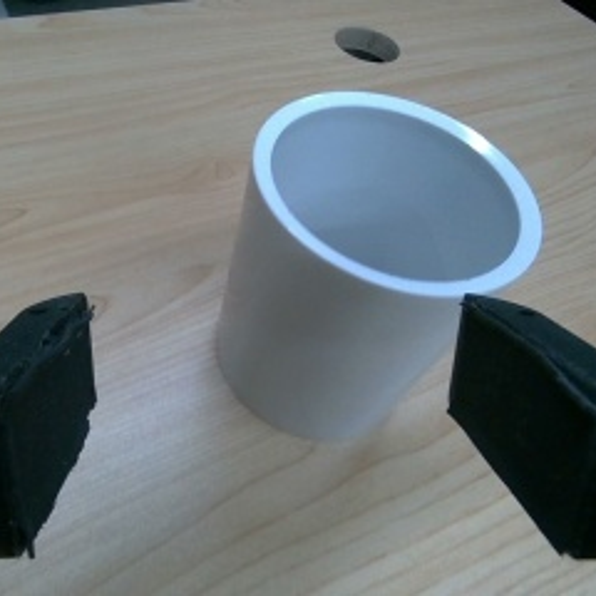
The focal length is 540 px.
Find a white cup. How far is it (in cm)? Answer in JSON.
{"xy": [391, 224], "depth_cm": 20.5}
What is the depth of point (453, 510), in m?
0.200
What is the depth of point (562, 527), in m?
0.073
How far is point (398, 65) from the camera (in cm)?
38.8
